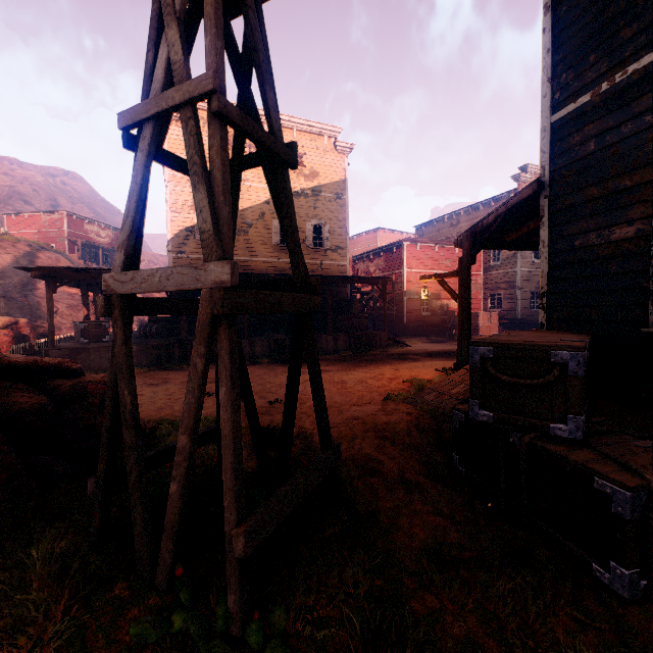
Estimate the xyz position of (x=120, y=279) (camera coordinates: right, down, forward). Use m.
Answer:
(-1.73, -0.40, 2.74)

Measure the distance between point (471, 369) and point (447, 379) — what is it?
11.2 feet

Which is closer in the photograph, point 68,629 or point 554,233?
point 68,629

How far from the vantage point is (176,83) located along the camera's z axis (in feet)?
8.42

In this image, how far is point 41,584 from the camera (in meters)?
2.36

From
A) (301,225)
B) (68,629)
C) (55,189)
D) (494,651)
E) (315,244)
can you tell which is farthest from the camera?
(55,189)

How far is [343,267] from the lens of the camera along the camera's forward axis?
20062 mm

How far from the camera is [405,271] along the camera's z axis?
2433 centimetres

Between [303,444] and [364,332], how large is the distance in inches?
487

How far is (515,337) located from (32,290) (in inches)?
1205

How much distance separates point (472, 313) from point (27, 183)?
89.1m

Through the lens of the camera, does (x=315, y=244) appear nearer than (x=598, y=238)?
No

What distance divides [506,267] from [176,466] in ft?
94.4

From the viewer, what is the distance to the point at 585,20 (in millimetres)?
4641

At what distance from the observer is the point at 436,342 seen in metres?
20.5

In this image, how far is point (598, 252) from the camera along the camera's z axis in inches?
180

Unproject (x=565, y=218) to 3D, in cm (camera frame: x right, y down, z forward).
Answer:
(367, -165, 501)

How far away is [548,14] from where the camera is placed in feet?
17.0

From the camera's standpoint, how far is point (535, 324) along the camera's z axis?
2623cm

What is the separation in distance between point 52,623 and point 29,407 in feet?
8.64

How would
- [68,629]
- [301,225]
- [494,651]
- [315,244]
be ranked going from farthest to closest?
1. [315,244]
2. [301,225]
3. [68,629]
4. [494,651]

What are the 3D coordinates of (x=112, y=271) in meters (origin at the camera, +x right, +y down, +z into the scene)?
(-1.84, -0.47, 2.81)

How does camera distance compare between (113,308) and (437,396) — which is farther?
(437,396)
